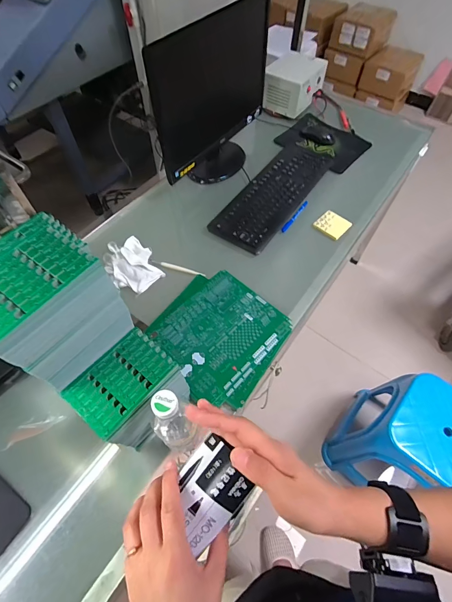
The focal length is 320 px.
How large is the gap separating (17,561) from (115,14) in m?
1.69

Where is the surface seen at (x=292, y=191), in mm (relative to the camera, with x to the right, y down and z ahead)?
(188, -310, 898)

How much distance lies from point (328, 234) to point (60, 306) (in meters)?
0.70

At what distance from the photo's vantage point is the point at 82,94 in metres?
2.25

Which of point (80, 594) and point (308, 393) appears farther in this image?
point (308, 393)

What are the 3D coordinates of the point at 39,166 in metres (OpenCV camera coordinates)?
(-0.933, -0.671, 1.590)

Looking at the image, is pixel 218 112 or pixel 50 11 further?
pixel 50 11

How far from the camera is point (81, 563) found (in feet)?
1.64

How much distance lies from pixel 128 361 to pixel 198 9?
4.445 ft

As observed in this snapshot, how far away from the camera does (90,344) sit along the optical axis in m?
0.42

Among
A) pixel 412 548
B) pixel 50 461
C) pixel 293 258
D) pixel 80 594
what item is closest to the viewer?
pixel 412 548

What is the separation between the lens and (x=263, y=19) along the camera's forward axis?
81.2cm

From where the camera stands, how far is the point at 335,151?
1023mm

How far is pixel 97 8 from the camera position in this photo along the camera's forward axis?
1.18 meters

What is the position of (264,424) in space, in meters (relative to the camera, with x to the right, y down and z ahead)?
(0.194, 0.620, 1.601)

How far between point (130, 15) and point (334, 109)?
84.8cm

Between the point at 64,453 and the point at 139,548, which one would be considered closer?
the point at 139,548

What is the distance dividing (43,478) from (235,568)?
0.38 metres

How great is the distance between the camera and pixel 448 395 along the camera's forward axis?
0.93 metres

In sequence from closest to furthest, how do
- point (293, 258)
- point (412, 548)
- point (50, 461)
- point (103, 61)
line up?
point (412, 548) < point (50, 461) < point (293, 258) < point (103, 61)

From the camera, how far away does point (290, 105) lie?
108.1 cm

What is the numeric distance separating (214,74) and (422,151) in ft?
2.50

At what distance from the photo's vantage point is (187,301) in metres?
0.70
